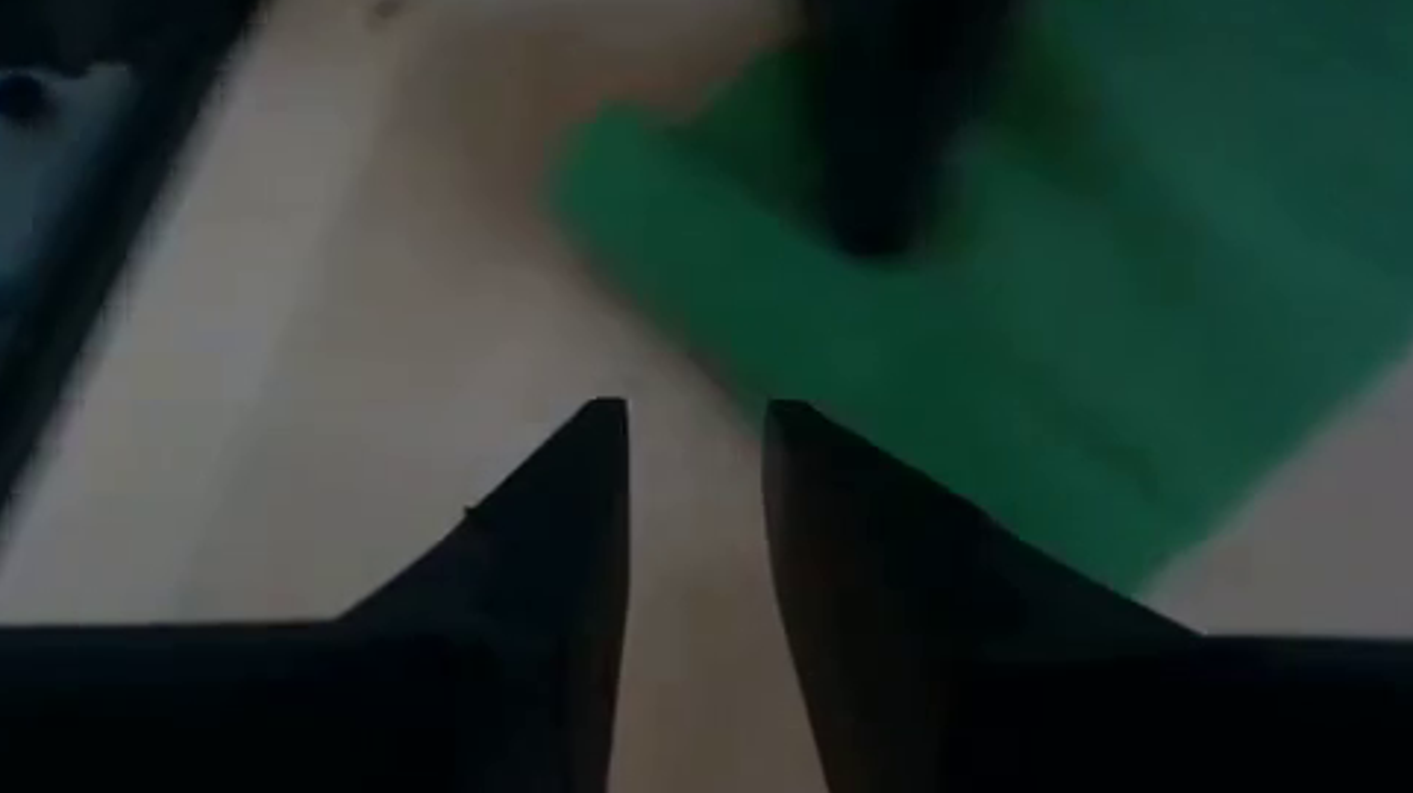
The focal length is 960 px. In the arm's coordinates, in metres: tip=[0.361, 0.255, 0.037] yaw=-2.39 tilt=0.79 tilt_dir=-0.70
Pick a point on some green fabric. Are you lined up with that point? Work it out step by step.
Green fabric: at (1247, 163)
Going straight down, the gripper lands at: (704, 498)
Gap right in the picture ≈ 0.087 m
Gap up in the picture ≈ 0.050 m
Picture right, in the arm's axes = (cos(yaw), sin(yaw)) = (cos(-2.39), sin(-2.39)) = (-0.731, -0.683)
Picture up, in the arm's axes = (-sin(yaw), cos(yaw)) = (0.683, -0.731)
Move = gap right × picture right + gap up × picture up = 0.087 × (-0.731, -0.683) + 0.050 × (0.683, -0.731) = (-0.029, -0.096) m
New position = tip + move = (0.361, 0.255) + (-0.029, -0.096) = (0.332, 0.159) m
Distance to move = √((-0.029)² + (-0.096)²) = 0.100 m
Lined up (within 0.02 m)? 0.100 ≥ 0.02, so no
